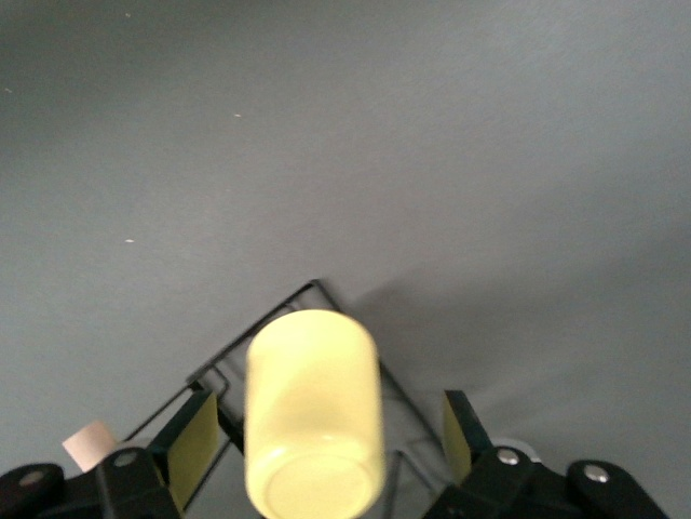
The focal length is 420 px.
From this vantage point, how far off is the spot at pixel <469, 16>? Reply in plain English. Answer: Somewhere near 28.7 centimeters.
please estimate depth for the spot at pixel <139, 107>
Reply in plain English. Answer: Maybe 31.5 centimeters.
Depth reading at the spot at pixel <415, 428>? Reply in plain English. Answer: I'd estimate 32.2 centimeters.
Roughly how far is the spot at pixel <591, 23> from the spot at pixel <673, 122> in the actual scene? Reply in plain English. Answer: Looks like 8.8 centimeters.
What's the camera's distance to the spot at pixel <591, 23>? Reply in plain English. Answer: Estimated at 28.0 centimeters.
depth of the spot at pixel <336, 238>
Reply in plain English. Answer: 31.2 centimeters from the camera.
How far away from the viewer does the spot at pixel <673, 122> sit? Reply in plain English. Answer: Looks like 28.2 centimeters.
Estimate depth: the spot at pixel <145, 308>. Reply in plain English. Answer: Estimated at 33.2 centimeters.
